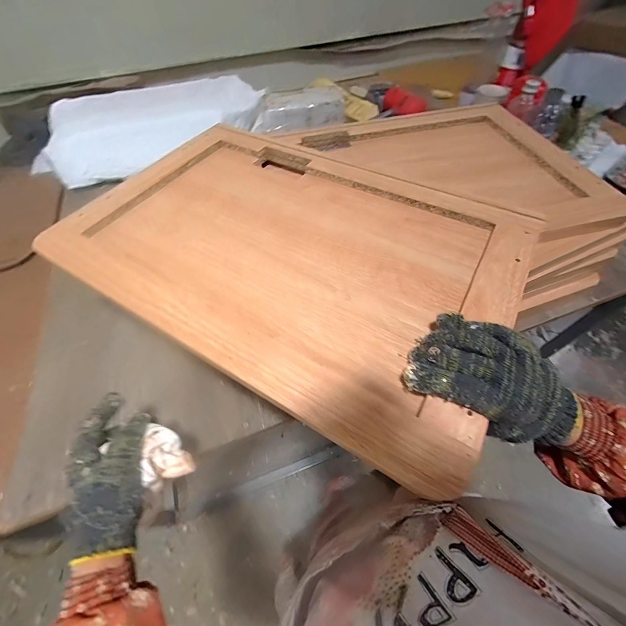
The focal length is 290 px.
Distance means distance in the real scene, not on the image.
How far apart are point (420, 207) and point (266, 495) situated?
3.739 ft

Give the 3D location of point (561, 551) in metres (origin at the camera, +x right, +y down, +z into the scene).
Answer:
(0.158, 0.151, 0.185)

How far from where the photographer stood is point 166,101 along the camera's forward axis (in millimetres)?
803

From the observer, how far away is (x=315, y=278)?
0.357 metres

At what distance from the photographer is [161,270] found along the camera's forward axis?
0.362m

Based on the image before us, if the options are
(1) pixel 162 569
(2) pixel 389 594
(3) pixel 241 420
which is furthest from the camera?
(1) pixel 162 569

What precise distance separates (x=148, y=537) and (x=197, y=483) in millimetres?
217

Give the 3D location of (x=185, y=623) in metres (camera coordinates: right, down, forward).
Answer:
(-0.403, 0.980, 0.922)

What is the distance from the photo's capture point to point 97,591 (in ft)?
0.779

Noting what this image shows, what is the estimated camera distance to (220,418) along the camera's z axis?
0.445 m

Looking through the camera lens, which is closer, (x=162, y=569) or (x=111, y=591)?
(x=111, y=591)

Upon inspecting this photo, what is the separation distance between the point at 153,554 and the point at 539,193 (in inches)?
58.44

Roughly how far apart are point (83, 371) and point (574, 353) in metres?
1.806

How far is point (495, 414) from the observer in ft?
0.790

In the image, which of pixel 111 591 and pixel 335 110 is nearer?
pixel 111 591

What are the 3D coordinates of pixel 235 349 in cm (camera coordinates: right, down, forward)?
(-7.9, 3.6, 29.5)

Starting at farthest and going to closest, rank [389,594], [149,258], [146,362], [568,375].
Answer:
[568,375] → [146,362] → [149,258] → [389,594]

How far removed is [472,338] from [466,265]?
13.6 cm

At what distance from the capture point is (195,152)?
50.6 centimetres

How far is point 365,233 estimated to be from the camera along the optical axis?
39.8cm

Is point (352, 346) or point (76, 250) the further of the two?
point (76, 250)

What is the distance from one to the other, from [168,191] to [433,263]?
0.406 meters

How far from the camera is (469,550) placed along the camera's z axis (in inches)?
7.98
